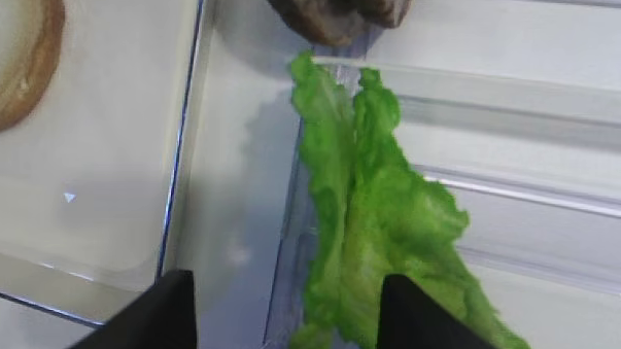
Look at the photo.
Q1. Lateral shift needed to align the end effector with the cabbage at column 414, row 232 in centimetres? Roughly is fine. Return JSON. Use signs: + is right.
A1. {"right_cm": 3}

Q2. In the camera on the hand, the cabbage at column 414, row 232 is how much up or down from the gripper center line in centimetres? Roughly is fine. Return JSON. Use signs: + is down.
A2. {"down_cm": -2}

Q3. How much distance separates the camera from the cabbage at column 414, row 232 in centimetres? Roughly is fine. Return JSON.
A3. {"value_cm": 12}

